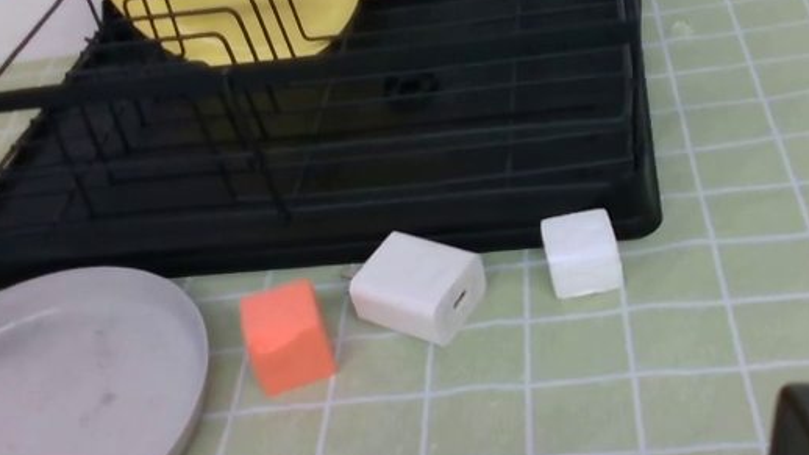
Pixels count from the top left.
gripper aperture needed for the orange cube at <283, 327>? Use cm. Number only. 3.8
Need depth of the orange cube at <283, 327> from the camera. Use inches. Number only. 17.9
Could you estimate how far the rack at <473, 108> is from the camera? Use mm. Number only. 612
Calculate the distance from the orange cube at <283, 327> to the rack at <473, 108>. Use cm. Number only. 21.8
